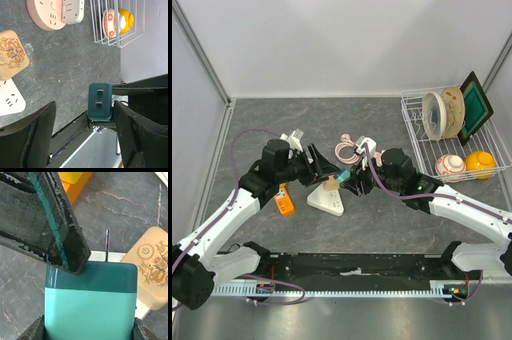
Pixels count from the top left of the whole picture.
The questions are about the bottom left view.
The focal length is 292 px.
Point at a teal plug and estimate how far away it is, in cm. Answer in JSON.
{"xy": [91, 310], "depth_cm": 12.8}
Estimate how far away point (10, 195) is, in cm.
11.1
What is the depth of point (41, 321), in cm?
14.1
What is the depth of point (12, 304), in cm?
38.6
